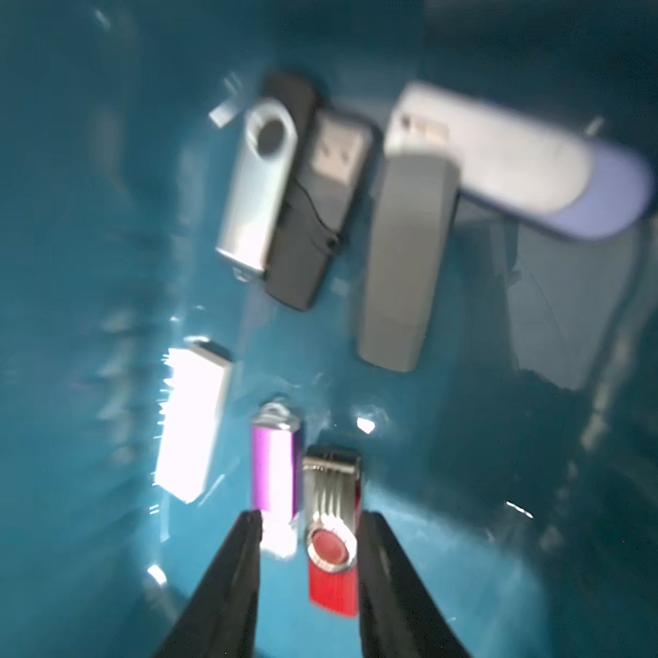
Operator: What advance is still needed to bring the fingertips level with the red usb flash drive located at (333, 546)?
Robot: 0.6 in
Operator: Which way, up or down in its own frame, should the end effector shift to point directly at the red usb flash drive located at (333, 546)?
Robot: down
